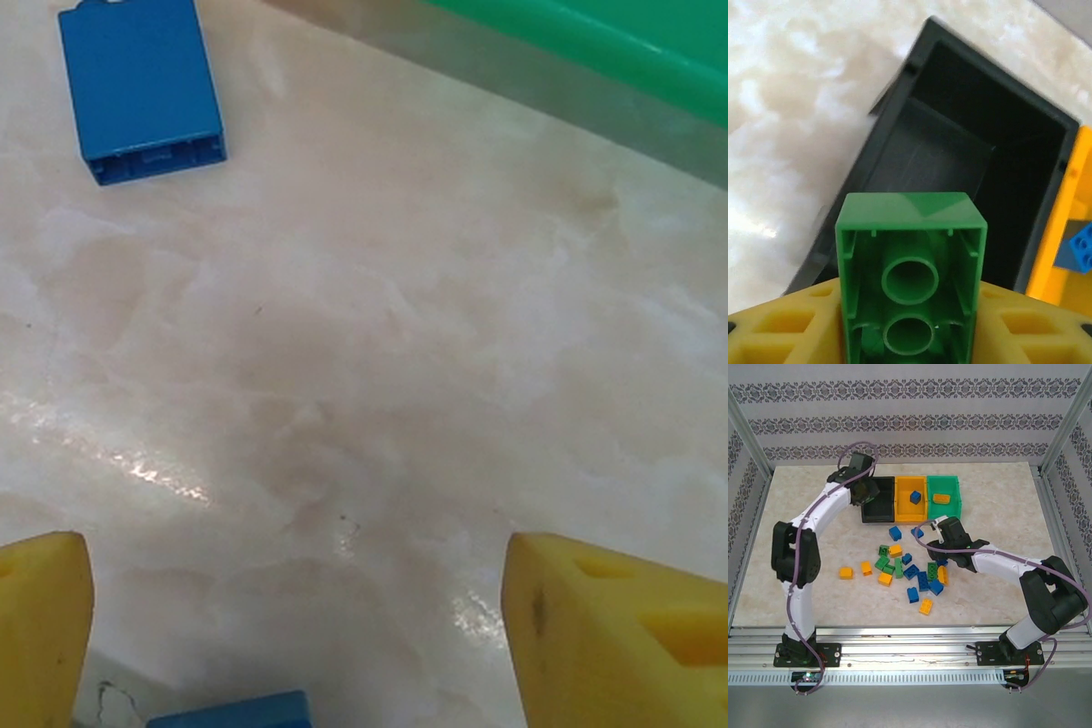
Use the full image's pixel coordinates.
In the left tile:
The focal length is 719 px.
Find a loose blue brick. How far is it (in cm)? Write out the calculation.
Location: (145, 86)
Edges: (125, 0), (158, 174)
Apparent size = √((158 - 125)² + (174 - 0)²) = 177 px
Actual size ≈ 4.0 cm
Depth = focal length · actual size / apparent size = 719 · 4.0 / 177 = 16.2 cm
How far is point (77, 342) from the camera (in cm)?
16.1
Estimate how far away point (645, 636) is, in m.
0.064
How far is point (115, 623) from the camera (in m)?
0.147
